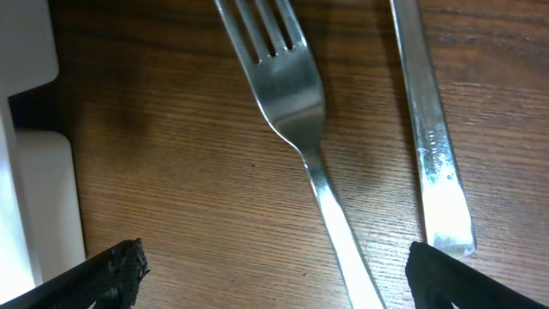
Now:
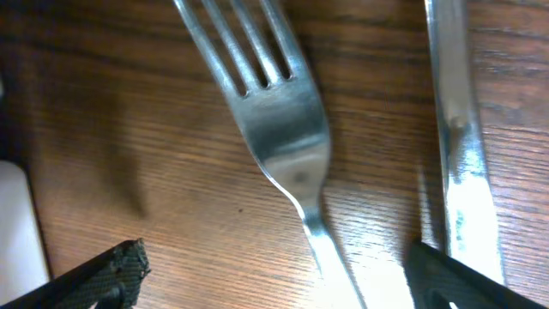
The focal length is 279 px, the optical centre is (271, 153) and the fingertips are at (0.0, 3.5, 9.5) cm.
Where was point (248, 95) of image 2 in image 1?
[260, 63]
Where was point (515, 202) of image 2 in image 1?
[470, 145]
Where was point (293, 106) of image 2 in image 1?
[295, 72]
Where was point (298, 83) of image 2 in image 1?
[299, 53]
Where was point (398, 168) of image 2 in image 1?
[378, 121]
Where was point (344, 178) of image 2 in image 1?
[336, 131]
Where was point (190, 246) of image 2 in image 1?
[209, 202]
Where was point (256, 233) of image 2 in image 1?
[266, 185]
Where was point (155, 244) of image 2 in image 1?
[179, 202]
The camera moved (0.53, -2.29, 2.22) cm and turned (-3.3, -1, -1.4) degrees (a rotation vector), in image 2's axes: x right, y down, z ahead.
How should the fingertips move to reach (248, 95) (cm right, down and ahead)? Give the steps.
In image 1: (260, 63)
Lens distortion: small
Corrected for the turn = (260, 63) rotated by (3.3, 1, 1.4) degrees = (267, 45)
Disparity in y = 45 - 95 = -50 px
Pixels from centre = 45 - 153 = -108 px
Depth = (focal length * move down - pixels from centre * move ahead) / disparity = (279 * (-2.29) - (-108) * 2.22) / (-50) = (-638.91 - (-239.76)) / (-50) = -399.15 / (-50) = 8.0 cm
Right of the camera = (x - centre x) * depth / focal length = (248 - 271) * 8.0 / 279 = -0.7 cm
Down from the camera = (y - centre y) * depth / focal length = (95 - 153) * 8.0 / 279 = -1.7 cm
From the fingertips = (right, down, depth) - fingertips = (-0.7, -1.7, 8.0) - (0.0, 3.5, 9.5) = (-0.7, -5.2, -1.5) cm
Would the fingertips close on that exact spot? no
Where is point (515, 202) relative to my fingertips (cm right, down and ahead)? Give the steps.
In image 1: (470, 145)
Lens distortion: small
Corrected for the turn = (470, 145) rotated by (3.3, 1, 1.4) degrees = (478, 134)
Disparity in y = 134 - 202 = -68 px
Pixels from centre = 134 - 153 = -19 px
Depth = (focal length * move down - pixels from centre * move ahead) / disparity = (279 * (-2.29) - (-19) * 2.22) / (-68) = (-638.91 - (-42.18)) / (-68) = -596.73 / (-68) = 8.8 cm
Right of the camera = (x - centre x) * depth / focal length = (515 - 271) * 8.8 / 279 = 7.7 cm
Down from the camera = (y - centre y) * depth / focal length = (202 - 153) * 8.8 / 279 = 1.5 cm
From the fingertips = (right, down, depth) - fingertips = (7.7, 1.5, 8.8) - (0.0, 3.5, 9.5) = (7.7, -2.0, -0.7) cm
Would the fingertips close on that exact spot? no
